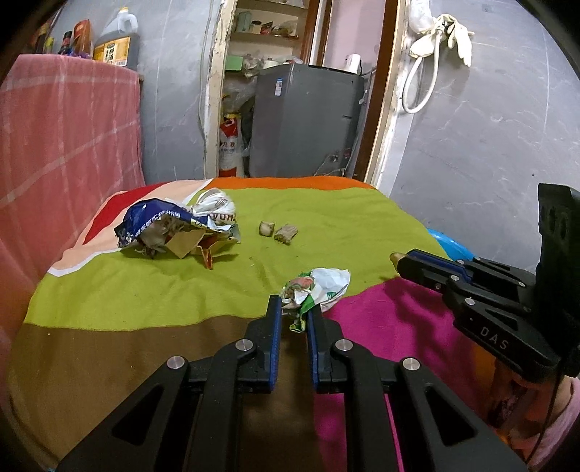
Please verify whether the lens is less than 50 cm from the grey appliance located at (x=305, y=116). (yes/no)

No

